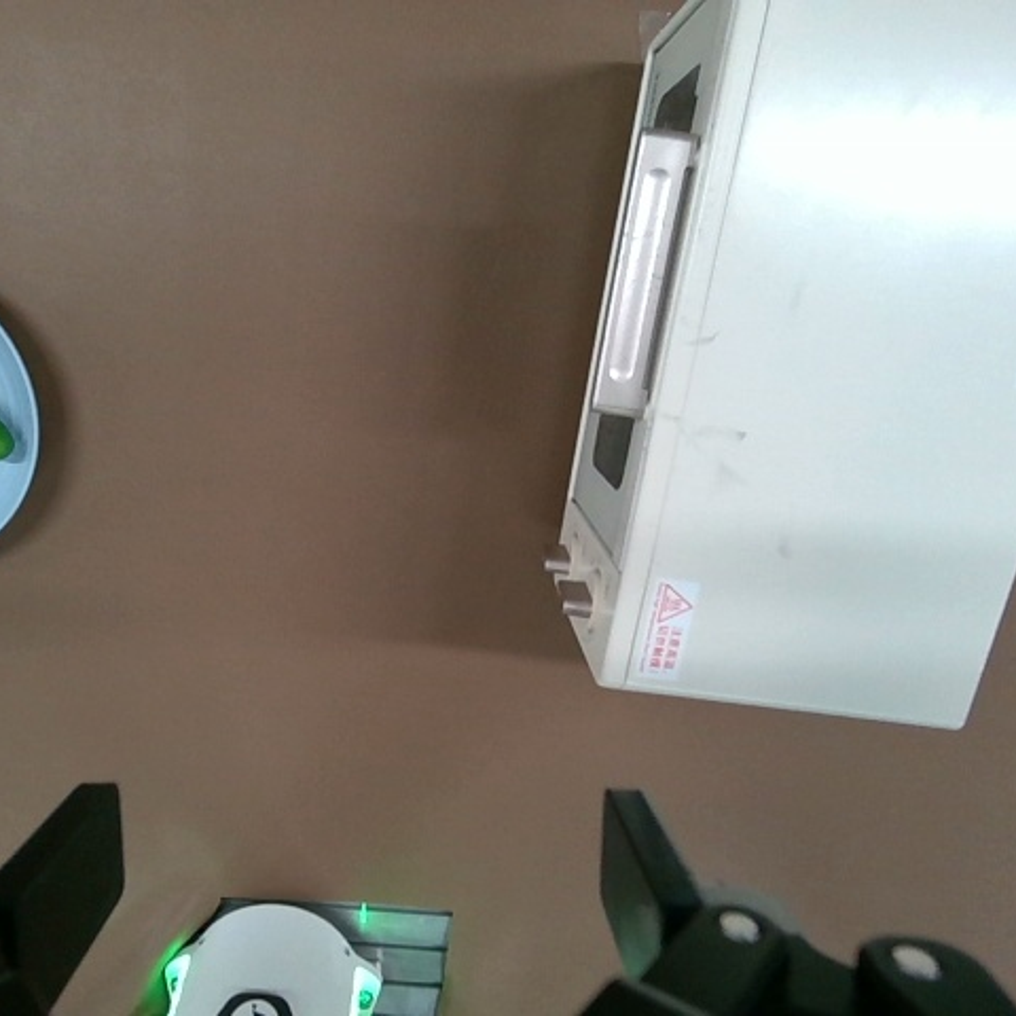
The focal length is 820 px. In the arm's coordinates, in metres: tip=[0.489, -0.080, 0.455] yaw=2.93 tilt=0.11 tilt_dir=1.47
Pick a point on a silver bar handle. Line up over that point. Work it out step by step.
Silver bar handle: at (640, 267)
Spot straight below the gripper: (409, 433)
Offset right in the image: about 0.115 m
Offset up in the image: about 0.106 m
Image right, in the arm's axes = (cos(yaw), sin(yaw)) = (cos(2.93), sin(2.93)) = (-0.978, 0.210)
Image up, in the arm's axes = (-sin(yaw), cos(yaw)) = (-0.210, -0.978)
Move = offset right * image right + offset up * image up = 0.115 * (-0.978, 0.210) + 0.106 * (-0.210, -0.978) = (-0.135, -0.080) m
Target = tip + move = (0.489, -0.080) + (-0.135, -0.080) = (0.354, -0.160) m
Length of the move = sqrt((-0.135)^2 + (-0.080)^2) = 0.157 m
Lined up already (within 0.02 m)? 0.157 >= 0.02, so no
